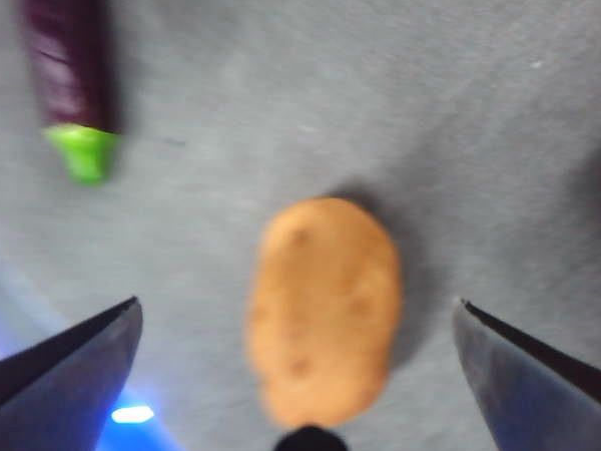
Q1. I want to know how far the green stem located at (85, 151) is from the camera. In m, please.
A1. 0.235 metres

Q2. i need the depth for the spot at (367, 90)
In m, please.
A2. 0.218 metres

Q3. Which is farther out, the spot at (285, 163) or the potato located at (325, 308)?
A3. the spot at (285, 163)

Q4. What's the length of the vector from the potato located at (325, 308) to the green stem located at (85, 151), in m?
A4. 0.153 metres

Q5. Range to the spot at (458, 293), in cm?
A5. 20.9 centimetres

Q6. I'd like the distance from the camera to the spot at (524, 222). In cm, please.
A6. 20.2 centimetres

